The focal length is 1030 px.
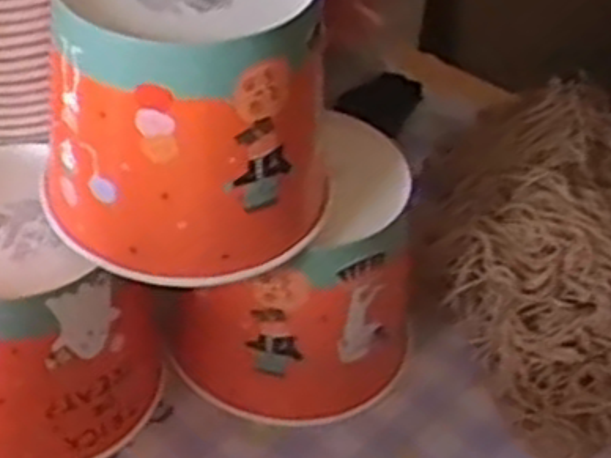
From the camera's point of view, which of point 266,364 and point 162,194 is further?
point 266,364

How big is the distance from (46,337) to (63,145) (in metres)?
0.103

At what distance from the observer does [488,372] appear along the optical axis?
2.256ft

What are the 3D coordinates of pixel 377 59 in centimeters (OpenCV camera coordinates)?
(6.3, -15.0, 92.0)

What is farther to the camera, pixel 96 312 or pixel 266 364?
pixel 266 364

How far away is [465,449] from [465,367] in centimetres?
6.6

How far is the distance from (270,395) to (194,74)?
0.245 metres

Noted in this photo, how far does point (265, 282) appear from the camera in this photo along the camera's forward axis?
1.908ft

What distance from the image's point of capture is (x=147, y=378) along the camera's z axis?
0.619m

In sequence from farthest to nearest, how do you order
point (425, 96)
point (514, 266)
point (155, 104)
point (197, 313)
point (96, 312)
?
1. point (425, 96)
2. point (514, 266)
3. point (197, 313)
4. point (96, 312)
5. point (155, 104)

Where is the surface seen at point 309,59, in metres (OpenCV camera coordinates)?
(0.002, -0.083, 0.504)

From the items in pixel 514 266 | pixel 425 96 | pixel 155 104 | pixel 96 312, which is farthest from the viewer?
pixel 425 96

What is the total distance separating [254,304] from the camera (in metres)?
0.591

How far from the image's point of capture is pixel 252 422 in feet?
2.099

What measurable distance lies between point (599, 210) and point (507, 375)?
14.6cm

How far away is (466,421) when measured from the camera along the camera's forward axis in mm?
667

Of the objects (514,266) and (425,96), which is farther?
(425,96)

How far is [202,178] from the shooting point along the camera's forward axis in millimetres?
492

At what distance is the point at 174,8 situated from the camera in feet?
1.614

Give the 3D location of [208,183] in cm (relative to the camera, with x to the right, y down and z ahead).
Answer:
(-4.7, -2.2, 49.3)

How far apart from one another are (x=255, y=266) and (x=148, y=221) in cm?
6.4

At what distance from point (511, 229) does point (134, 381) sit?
27.6 centimetres

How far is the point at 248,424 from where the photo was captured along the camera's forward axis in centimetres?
63.9
